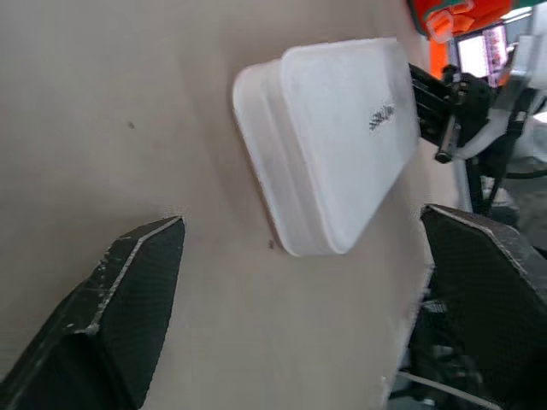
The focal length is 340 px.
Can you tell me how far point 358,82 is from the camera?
0.17m

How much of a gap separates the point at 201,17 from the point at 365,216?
10.7cm

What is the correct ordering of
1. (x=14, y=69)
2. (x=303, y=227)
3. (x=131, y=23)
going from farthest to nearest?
(x=303, y=227) → (x=131, y=23) → (x=14, y=69)

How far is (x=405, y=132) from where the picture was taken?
0.715 feet

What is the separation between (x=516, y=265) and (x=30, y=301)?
10.1 cm

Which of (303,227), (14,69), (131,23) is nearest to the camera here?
(14,69)

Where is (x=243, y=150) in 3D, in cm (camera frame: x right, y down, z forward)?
(-1.2, -2.2, 13.4)

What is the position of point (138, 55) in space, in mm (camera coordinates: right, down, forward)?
(-42, -47, 103)

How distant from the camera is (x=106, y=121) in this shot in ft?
0.30

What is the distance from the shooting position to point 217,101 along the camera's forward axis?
0.415ft

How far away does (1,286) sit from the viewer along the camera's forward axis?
0.07 meters

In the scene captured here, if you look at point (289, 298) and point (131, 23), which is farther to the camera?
point (289, 298)

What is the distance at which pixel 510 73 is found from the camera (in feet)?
0.71

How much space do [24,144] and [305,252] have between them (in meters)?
0.10

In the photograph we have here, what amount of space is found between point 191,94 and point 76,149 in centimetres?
4.5

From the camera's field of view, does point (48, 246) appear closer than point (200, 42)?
Yes

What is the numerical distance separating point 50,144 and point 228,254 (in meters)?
0.06

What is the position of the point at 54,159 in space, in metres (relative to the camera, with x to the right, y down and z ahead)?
(-0.054, -0.012, 0.082)

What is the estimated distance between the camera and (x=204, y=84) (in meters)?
0.12

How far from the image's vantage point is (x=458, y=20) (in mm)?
467

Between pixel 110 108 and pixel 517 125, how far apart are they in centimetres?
26.0

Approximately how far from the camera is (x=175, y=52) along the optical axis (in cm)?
11.4

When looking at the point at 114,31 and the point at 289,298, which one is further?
the point at 289,298
